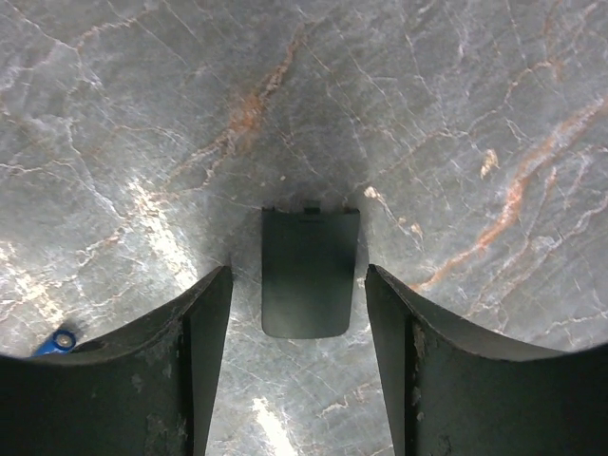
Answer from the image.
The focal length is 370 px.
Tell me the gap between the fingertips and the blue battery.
10.0 centimetres.
